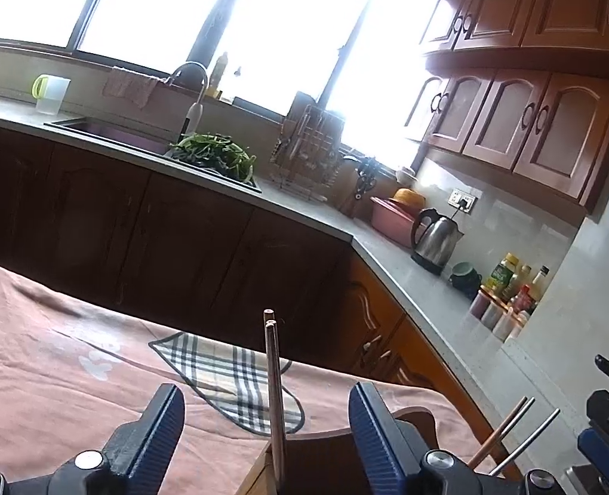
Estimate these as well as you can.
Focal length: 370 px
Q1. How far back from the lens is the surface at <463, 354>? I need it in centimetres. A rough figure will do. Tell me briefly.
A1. Estimated at 70 cm.

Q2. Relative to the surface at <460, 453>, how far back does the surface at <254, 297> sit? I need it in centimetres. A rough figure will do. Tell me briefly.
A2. Just about 85 cm.

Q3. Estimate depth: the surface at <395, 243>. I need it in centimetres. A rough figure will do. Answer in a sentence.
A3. The surface at <395, 243> sits about 158 cm away.

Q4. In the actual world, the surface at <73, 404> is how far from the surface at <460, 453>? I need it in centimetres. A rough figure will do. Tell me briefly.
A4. Close to 51 cm.

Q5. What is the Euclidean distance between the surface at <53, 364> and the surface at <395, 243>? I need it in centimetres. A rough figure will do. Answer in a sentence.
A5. It's about 145 cm.

